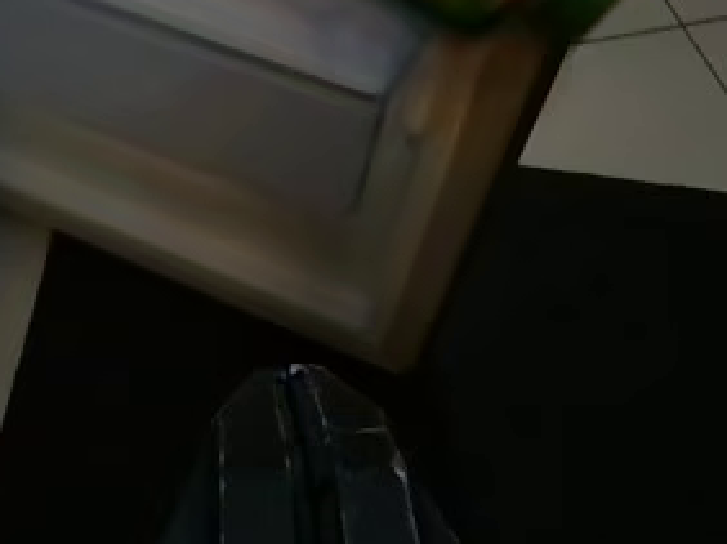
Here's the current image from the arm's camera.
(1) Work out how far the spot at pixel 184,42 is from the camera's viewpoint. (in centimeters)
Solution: 52.8 cm, roughly.
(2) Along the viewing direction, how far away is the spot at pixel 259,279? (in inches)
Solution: 31.2 in, roughly.
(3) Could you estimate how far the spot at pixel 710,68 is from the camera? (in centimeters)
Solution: Depth: 107.0 cm.
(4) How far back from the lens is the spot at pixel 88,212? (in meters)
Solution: Depth: 0.805 m.
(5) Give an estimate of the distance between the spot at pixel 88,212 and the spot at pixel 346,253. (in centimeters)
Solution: My estimate is 21.8 cm.
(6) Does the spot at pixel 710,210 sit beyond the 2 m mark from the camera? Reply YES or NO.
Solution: NO
